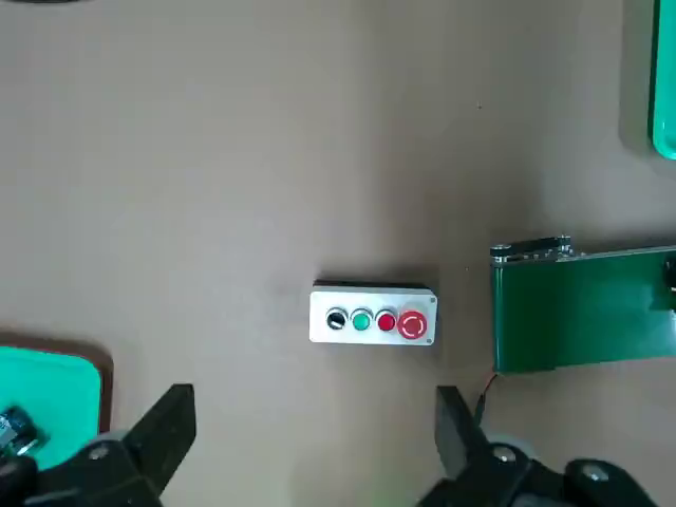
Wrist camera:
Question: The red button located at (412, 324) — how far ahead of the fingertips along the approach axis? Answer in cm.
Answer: approx. 37.0 cm

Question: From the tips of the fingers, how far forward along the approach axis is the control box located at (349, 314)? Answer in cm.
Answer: approx. 38.4 cm

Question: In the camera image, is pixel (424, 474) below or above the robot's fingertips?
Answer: below

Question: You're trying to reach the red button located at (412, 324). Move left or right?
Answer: right

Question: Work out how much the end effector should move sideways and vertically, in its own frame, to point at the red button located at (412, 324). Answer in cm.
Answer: right: 9.6 cm; down: 8.1 cm

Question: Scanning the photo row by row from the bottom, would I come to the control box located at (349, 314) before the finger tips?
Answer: no

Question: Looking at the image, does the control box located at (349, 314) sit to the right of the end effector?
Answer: yes

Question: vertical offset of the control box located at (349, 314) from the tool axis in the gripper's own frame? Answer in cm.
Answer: down: 7.1 cm

